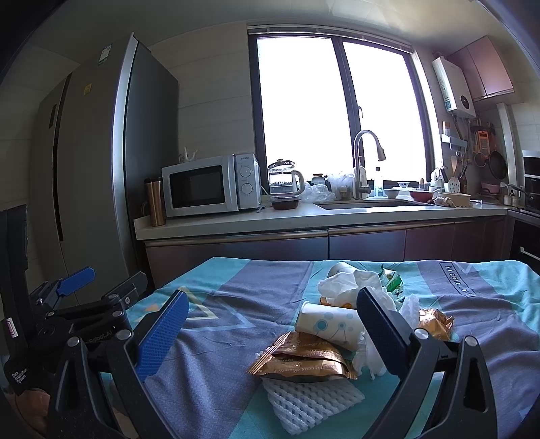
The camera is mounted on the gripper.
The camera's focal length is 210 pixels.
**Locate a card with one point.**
I can't spot any card.

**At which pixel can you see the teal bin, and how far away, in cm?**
I can't answer that: there isn't a teal bin in the photo.

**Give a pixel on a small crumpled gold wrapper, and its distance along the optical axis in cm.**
(434, 323), 18.4 centimetres

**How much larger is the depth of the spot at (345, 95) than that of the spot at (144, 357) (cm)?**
The spot at (345, 95) is 113.4 centimetres farther back.

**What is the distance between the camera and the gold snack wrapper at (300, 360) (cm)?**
The gold snack wrapper at (300, 360) sits about 18.4 centimetres away.

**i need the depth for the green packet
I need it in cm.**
Its depth is about 29.6 centimetres.

